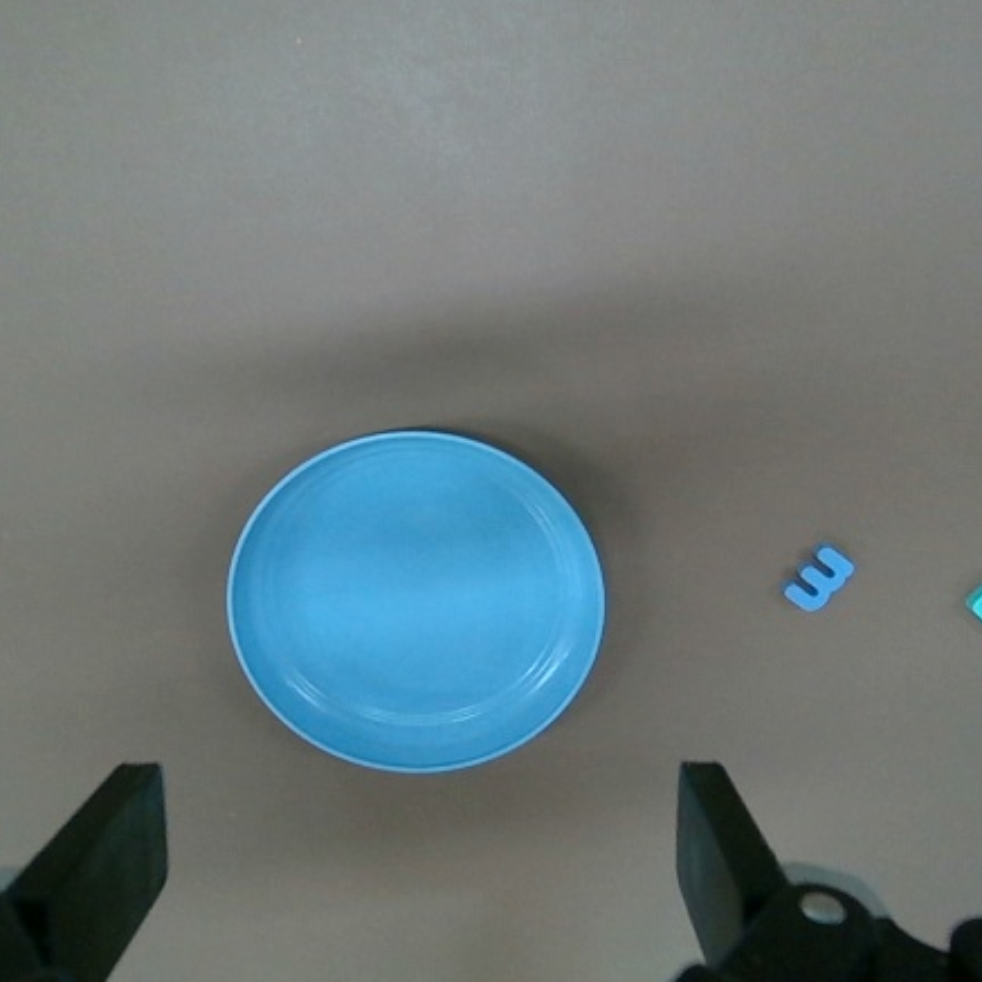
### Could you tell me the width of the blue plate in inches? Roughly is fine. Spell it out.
eight inches

